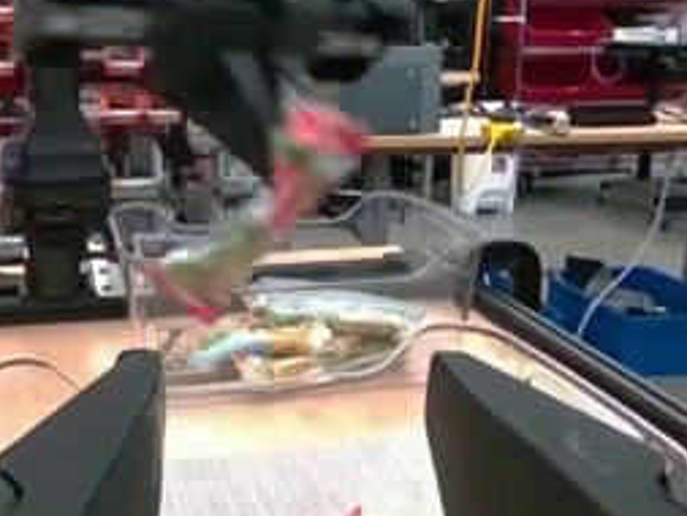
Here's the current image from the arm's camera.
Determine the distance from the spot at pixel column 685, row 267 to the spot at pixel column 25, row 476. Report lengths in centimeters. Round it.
347 centimeters
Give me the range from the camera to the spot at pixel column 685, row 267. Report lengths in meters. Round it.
3.32 meters
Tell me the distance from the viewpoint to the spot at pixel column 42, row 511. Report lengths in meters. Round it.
0.06 meters
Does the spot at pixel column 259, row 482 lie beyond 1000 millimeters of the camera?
no
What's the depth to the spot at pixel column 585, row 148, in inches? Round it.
101 inches
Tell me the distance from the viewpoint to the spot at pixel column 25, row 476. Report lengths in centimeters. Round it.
7 centimeters
